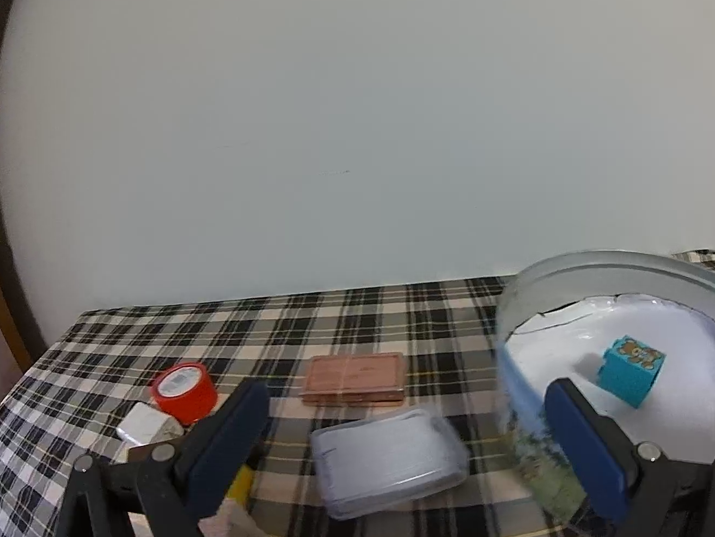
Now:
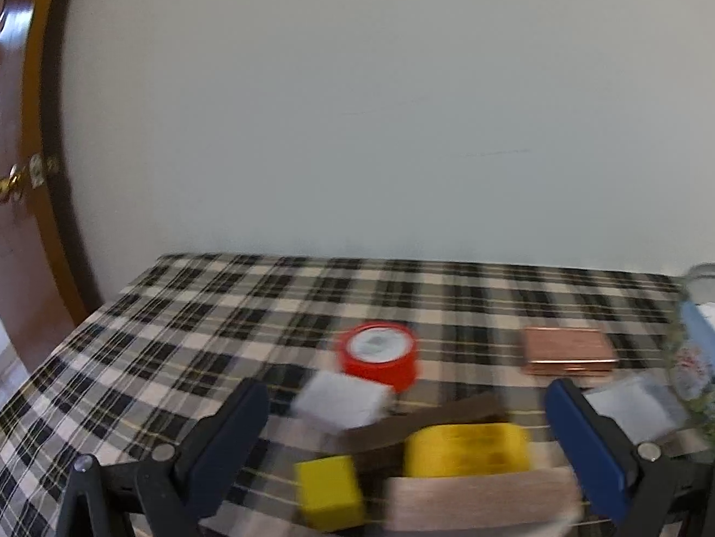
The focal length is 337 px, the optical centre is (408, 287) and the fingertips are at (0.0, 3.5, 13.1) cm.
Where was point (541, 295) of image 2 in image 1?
[369, 318]
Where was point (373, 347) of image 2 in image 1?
[173, 384]
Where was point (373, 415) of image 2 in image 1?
[153, 438]
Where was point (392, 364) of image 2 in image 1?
[178, 398]
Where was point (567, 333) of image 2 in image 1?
[357, 361]
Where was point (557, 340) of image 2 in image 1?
[342, 369]
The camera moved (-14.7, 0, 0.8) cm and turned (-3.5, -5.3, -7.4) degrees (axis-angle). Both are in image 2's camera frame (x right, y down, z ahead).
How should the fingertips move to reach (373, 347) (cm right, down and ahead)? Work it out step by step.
Match in image 1: (173, 384)
Lens distortion: too large to triangulate
Depth by eye ≈ 22.1 cm
Right of the camera = (x − centre x) × depth / focal length = (373 − 408) × 22.1 / 337 = -2.3 cm
Down from the camera = (y − centre y) × depth / focal length = (347 − 287) × 22.1 / 337 = 3.9 cm
Offset = (right, down, depth) − fingertips = (-2.3, 3.9, 22.1) − (0.0, 3.5, 13.1) = (-2.3, 0.4, 9.0) cm
Would closing now pinch that exact spot? no
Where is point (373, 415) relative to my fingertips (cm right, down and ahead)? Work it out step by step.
Match in image 1: (153, 438)
Lens distortion: too large to triangulate
Depth by eye ≈ 17.7 cm
Right of the camera ≈ -2.0 cm
Down from the camera ≈ 7.1 cm
Offset = (right, down, depth) − fingertips = (-2.0, 7.1, 17.7) − (0.0, 3.5, 13.1) = (-2.0, 3.6, 4.6) cm
Would closing now pinch that exact spot? no
